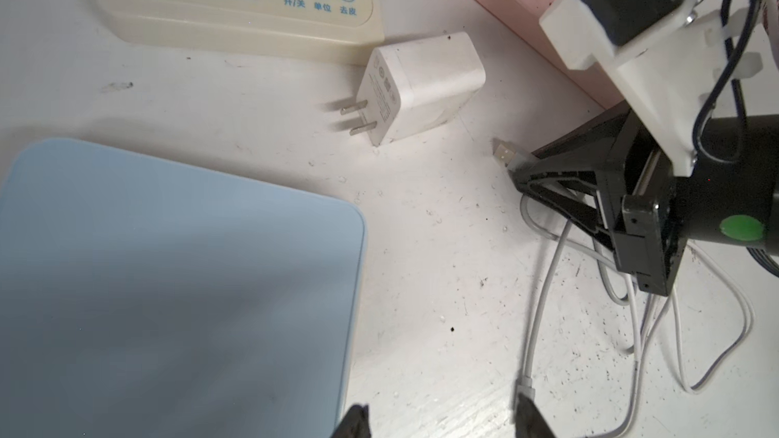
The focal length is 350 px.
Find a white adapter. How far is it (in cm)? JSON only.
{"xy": [423, 76], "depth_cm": 17.2}
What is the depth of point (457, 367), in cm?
20.2
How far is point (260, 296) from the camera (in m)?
0.141
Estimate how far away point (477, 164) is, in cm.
24.0
